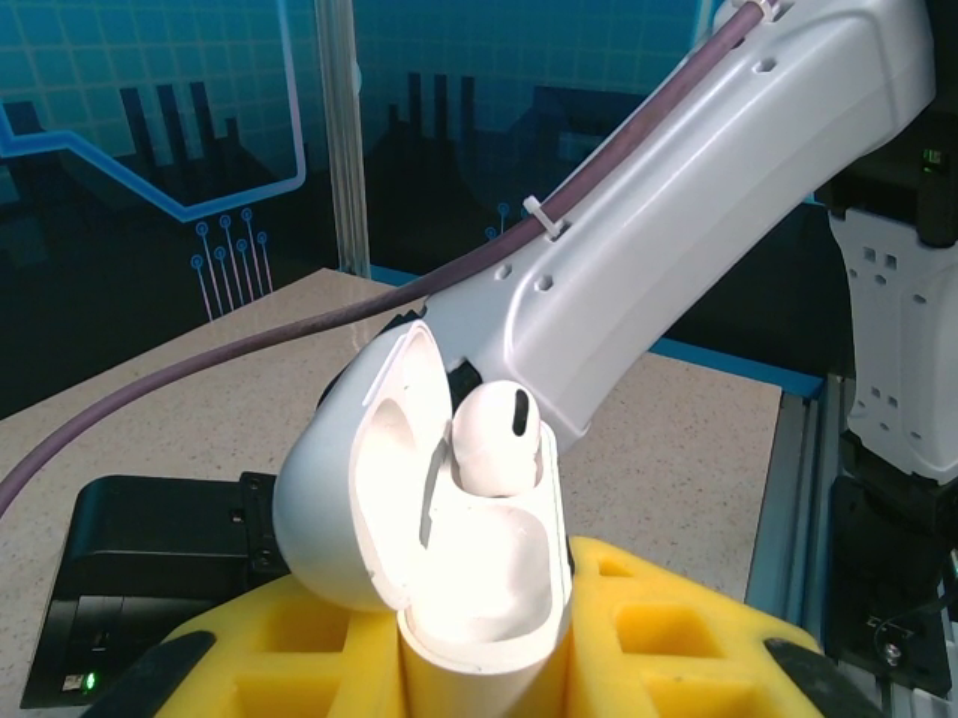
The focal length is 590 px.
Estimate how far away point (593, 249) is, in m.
0.177
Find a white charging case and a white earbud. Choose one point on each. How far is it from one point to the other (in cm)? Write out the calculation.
White charging case: pixel (487, 591), depth ≈ 7.3 cm
White earbud: pixel (494, 434), depth ≈ 9.0 cm
Difference in the image plane ≈ 1.7 cm
Depth difference = 9.0 - 7.3 = 1.7 cm
Distance = sqrt(difference in the image plane^2 + depth difference^2) = sqrt(1.7^2 + 1.7^2) = 2.4 cm
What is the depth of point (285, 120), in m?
0.819
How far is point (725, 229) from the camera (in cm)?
18.8
